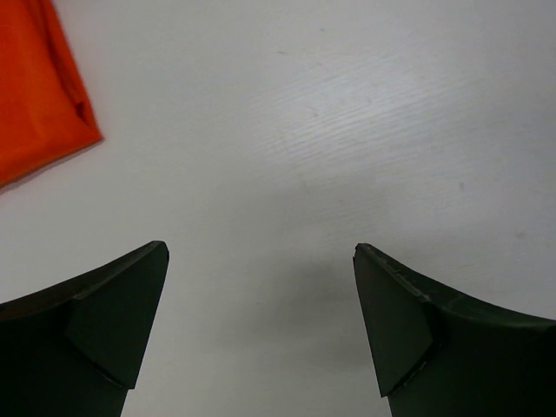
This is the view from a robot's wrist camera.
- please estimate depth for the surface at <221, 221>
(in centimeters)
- ~30.2 centimeters
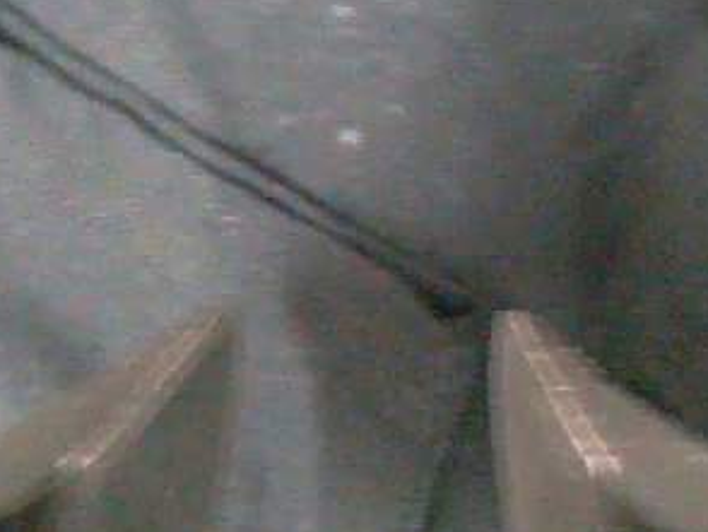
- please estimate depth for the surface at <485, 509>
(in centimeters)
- ~16.7 centimeters
